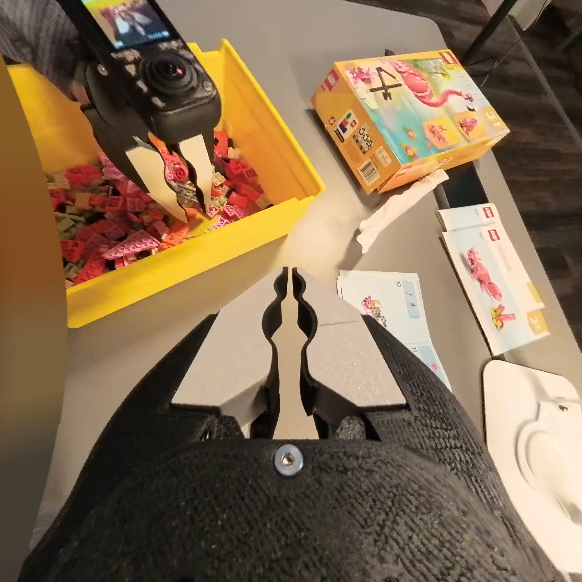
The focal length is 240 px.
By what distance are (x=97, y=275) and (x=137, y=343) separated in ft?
0.278

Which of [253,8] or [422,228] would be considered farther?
[253,8]

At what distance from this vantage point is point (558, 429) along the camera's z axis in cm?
33.5

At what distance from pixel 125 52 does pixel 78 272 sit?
220 mm

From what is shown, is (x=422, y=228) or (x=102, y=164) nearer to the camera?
(x=102, y=164)

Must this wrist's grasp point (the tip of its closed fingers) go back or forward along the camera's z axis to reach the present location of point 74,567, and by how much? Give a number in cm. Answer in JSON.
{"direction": "back", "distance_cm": 11.5}

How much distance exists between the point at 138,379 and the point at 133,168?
0.664 ft

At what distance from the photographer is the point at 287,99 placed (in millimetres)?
407

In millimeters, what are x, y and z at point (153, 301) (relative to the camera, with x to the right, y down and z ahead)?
(-156, 12, 276)

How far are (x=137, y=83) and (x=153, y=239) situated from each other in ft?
0.568

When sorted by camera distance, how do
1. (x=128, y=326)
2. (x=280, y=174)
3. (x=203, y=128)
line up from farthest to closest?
(x=280, y=174) > (x=128, y=326) > (x=203, y=128)

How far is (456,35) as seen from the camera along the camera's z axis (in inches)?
77.78

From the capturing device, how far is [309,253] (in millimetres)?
337

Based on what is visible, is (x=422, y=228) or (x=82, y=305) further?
(x=422, y=228)

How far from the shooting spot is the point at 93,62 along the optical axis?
0.506ft

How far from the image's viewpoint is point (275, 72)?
0.418 m

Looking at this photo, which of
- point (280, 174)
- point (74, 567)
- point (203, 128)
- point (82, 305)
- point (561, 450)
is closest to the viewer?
point (74, 567)

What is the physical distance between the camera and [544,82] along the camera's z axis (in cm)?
207.4

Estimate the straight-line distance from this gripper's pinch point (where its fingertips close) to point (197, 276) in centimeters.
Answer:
18.1

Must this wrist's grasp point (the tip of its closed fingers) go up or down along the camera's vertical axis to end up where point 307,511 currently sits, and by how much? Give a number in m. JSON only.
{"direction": "down", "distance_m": 0.053}

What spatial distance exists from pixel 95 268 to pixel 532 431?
574 mm

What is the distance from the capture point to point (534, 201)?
5.147 feet

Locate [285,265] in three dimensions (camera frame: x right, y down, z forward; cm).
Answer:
(-0.7, -3.4, 32.4)

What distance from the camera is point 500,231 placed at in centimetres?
42.1

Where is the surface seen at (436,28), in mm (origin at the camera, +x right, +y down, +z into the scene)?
(342, -616, 572)

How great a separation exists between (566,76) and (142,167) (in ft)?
12.222

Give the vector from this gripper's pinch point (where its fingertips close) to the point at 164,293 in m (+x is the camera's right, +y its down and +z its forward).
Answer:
(-0.146, 0.017, 0.128)
